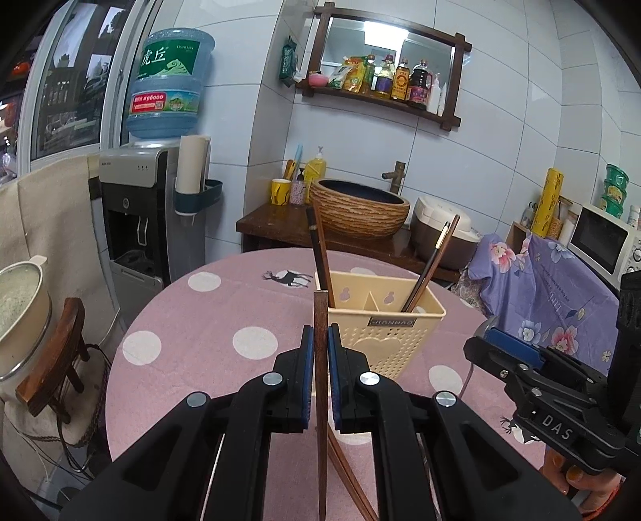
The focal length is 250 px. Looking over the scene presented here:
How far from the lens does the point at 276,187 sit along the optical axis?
989 mm

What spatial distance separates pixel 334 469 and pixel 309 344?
21.5 centimetres

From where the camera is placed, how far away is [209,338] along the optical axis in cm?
34.4

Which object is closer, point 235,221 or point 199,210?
point 199,210

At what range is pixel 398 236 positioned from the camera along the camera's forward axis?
94.5cm

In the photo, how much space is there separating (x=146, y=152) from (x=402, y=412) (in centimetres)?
76.3

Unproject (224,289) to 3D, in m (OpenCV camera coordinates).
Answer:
(-0.191, 0.041, 0.458)

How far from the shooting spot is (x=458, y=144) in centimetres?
94.6

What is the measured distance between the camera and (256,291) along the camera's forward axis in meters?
0.475

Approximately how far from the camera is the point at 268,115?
2.565 feet

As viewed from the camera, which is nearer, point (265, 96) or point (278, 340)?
point (278, 340)

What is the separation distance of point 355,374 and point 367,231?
2.461ft

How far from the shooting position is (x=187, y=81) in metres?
0.496

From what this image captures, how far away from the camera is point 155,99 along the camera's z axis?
461 millimetres

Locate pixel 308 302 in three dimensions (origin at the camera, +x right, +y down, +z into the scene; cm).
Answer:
(-2.5, 6.6, 47.7)

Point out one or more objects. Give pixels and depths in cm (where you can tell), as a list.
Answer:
- cream utensil holder [385, 332]: 24.3 cm
- woven basin [361, 208]: 74.7 cm
- pink dotted table [192, 344]: 32.4 cm
- water dispenser [140, 208]
- dark wooden chopstick [321, 400]: 11.3 cm
- wooden stool [52, 352]

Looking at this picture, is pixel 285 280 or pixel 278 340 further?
pixel 285 280

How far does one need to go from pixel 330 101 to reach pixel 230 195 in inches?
25.70
